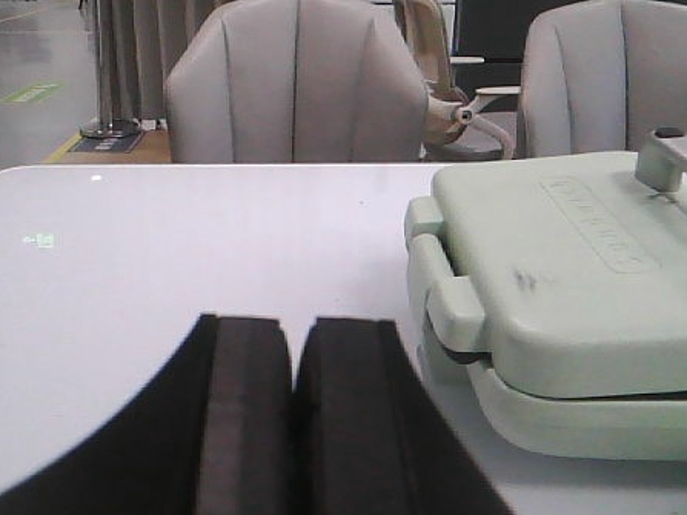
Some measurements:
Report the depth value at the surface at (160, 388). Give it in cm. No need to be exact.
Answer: 9 cm
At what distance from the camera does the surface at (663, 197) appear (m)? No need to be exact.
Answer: 0.49 m
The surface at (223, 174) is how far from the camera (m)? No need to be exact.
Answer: 0.88 m
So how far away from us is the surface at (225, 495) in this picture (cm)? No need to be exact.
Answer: 8 cm
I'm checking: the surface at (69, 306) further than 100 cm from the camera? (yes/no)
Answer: no
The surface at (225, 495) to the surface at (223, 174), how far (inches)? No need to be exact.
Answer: 32 in
